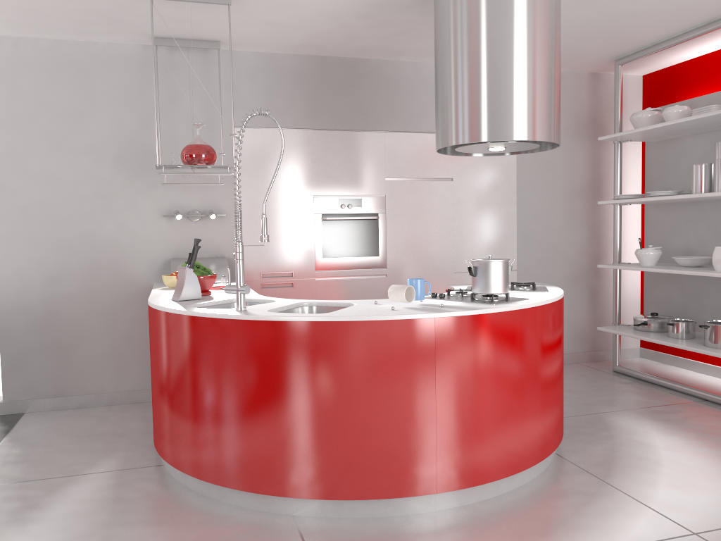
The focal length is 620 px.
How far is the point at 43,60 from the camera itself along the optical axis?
14.2 feet

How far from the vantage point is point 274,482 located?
2699mm

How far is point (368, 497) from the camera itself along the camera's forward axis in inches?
104

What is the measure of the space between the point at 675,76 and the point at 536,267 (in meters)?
2.00

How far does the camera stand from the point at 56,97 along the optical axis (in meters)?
4.35

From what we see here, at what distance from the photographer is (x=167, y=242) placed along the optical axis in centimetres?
462

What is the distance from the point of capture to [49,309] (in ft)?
14.5

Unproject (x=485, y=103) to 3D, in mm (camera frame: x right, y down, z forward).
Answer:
(601, -800, 3002)

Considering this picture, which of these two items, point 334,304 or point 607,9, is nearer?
point 334,304

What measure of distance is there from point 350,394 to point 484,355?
2.03 feet

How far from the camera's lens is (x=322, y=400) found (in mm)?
2630

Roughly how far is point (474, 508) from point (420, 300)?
96cm

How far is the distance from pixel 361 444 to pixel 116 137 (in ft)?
10.0

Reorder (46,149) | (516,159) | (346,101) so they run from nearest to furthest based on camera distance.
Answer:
1. (46,149)
2. (346,101)
3. (516,159)

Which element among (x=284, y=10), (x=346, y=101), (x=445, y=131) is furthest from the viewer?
(x=346, y=101)

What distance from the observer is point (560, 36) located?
3134 mm

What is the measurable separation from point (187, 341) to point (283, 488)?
79 centimetres

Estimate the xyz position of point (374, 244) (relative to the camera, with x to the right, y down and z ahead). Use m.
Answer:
(0.11, -0.21, 5.07)

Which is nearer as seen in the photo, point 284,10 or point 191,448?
point 191,448

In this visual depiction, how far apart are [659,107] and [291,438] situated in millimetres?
4229

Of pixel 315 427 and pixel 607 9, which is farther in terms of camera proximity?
pixel 607 9

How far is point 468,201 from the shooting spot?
5.29 metres

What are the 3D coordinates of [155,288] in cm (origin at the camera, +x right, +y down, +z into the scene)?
(-135, 12, 412)
